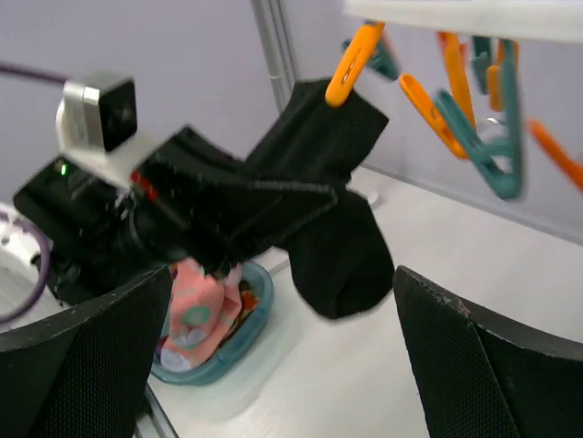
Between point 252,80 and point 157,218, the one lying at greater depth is point 252,80.
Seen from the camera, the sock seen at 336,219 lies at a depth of 24.4 centimetres.
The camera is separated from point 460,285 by 63.3 centimetres.
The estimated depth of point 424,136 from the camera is 80.6 centimetres.
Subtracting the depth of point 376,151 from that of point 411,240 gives -21.0 centimetres.
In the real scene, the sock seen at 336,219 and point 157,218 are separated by 11.8 centimetres, point to point.
